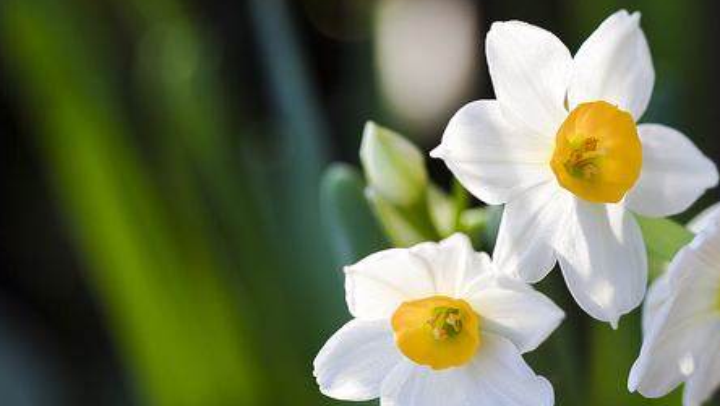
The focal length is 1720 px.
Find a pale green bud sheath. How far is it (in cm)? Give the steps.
Location: (393, 166)
Edges: (365, 124), (415, 202)
Size in pixels = sqrt((415 - 365)**2 + (202 - 124)**2) = 93 px
Physical size ~ 1.3 cm
Depth = focal length * physical size / size in pixels = 1720 * 1.3 / 93 = 24.0 cm
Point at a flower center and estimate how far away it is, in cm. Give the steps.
Location: (597, 153)
Edges: (597, 101), (597, 202)
Size in pixels = 202 - 101 = 101 px
Physical size ~ 1.2 cm
Depth = focal length * physical size / size in pixels = 1720 * 1.2 / 101 = 20.4 cm
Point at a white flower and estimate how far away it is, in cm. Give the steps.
Location: (574, 158)
Edges: (535, 28), (617, 320)
Size in pixels = sqrt((617 - 535)**2 + (320 - 28)**2) = 303 px
Physical size ~ 3.7 cm
Depth = focal length * physical size / size in pixels = 1720 * 3.7 / 303 = 21.0 cm
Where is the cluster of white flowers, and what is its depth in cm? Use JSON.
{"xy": [592, 236], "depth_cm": 20.7}
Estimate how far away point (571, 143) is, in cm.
20.8
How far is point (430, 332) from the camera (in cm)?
21.0
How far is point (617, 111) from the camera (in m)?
0.207
